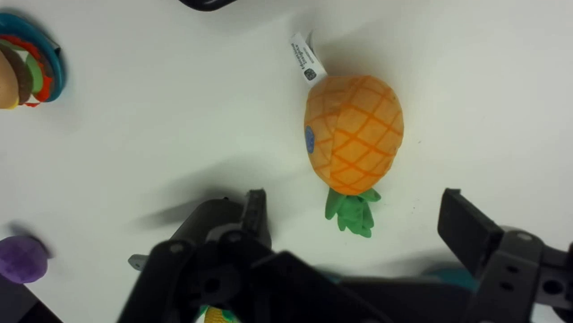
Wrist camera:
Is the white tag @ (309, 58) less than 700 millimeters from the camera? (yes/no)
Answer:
yes
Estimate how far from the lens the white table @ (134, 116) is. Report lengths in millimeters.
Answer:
About 385 millimeters.
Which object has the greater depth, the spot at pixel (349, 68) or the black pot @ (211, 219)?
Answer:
Looks like the black pot @ (211, 219).
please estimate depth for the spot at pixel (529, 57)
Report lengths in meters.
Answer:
Somewhere near 0.253 meters.
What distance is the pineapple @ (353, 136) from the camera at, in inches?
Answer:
9.3 inches.
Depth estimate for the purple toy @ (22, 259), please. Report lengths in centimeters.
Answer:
About 55.8 centimeters from the camera.
